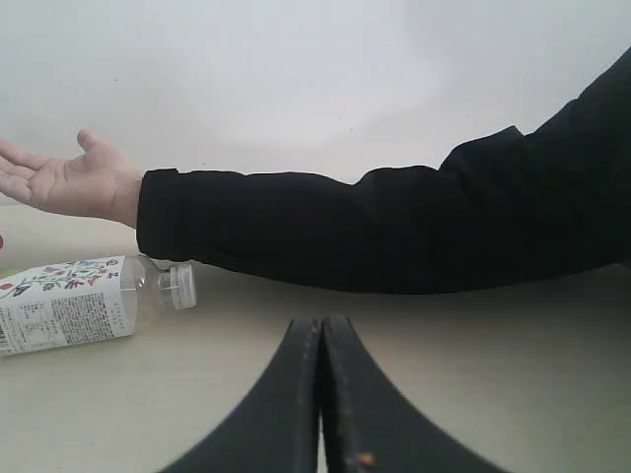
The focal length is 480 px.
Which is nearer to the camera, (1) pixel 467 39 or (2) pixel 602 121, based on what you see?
(2) pixel 602 121

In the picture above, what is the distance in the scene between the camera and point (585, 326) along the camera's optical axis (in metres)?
0.42

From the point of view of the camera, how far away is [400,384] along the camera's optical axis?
370 millimetres

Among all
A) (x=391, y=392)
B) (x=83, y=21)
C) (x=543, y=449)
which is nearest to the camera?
(x=391, y=392)

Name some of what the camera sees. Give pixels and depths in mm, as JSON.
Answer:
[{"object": "floral bottle", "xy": [74, 301], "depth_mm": 395}]

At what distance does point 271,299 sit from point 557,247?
0.827 feet

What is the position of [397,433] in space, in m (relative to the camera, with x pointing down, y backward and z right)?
(0.031, -0.070, 0.012)

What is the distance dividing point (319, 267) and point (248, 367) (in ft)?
0.32

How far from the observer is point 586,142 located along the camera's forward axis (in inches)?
13.46

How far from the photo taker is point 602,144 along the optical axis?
13.22 inches

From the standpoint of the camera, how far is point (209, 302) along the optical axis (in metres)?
0.47

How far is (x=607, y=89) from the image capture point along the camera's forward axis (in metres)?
0.34

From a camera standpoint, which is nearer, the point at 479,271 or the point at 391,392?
the point at 391,392

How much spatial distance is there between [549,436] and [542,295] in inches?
6.38

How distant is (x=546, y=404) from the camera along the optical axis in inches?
13.83

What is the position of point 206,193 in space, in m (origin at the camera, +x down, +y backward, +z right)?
(-0.021, -0.402, -0.089)

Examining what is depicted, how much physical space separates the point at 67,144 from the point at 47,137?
0.03 metres

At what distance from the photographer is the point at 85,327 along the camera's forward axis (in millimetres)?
409
